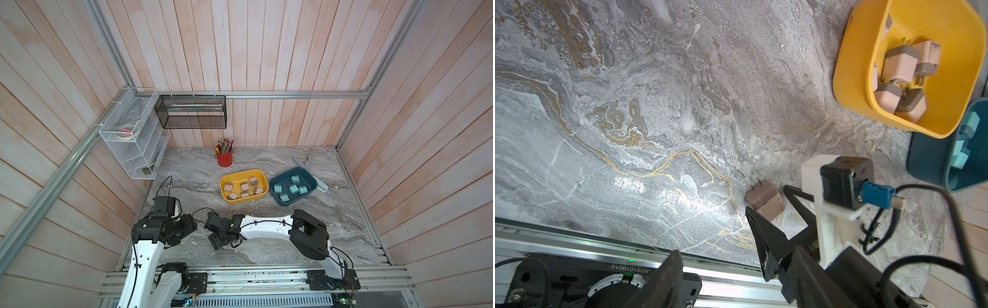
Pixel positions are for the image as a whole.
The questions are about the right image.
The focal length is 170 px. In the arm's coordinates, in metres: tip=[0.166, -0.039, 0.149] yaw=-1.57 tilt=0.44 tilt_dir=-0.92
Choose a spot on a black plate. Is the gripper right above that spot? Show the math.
Black plate: at (575, 269)
Going straight down, the gripper lands at: (699, 178)
Error right in the picture ≈ -0.139 m
Error up in the picture ≈ -0.083 m
Picture right, in the arm's axes = (cos(yaw), sin(yaw)) = (cos(-1.57), sin(-1.57)) = (0.001, -1.000)
Picture up, in the arm's axes = (-sin(yaw), cos(yaw)) = (1.000, 0.001)
Move = error right × picture right + error up × picture up = -0.139 × (0.001, -1.000) + (-0.083) × (1.000, 0.001) = (-0.083, 0.139) m
Target = tip + move = (0.166, -0.039) + (-0.083, 0.139) = (0.083, 0.100) m
Distance to move = √((-0.083)² + 0.139²) = 0.162 m
Lined up (within 0.02 m)? 0.162 ≥ 0.02, so no
